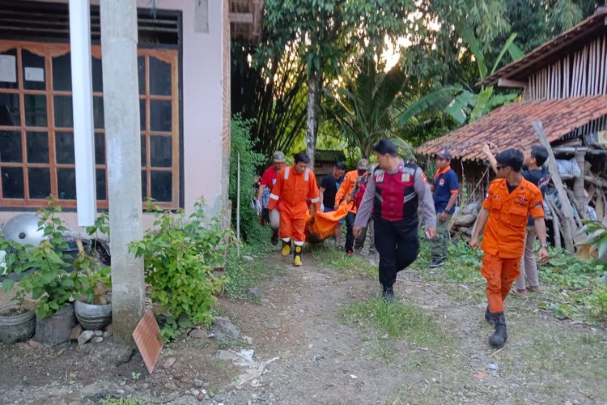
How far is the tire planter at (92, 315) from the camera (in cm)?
358.4
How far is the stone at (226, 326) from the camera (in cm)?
419.1
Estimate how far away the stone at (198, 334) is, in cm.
393.8
